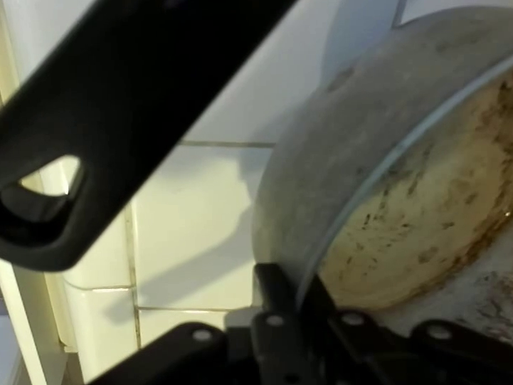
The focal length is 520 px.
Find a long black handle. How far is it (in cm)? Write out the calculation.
Pixel: (109, 103)
Endpoints: (62, 41), (177, 139)
Size in pixels = √((177 − 62)² + (139 − 41)²) = 151 px
Real size ≈ 2.5 cm
Depth = focal length × real size / size in pixels = 520 × 2.5 / 151 = 8.6 cm
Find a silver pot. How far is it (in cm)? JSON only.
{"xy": [451, 192], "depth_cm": 21.6}
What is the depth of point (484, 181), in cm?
21.3
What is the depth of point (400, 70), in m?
0.135
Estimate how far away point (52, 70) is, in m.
0.089
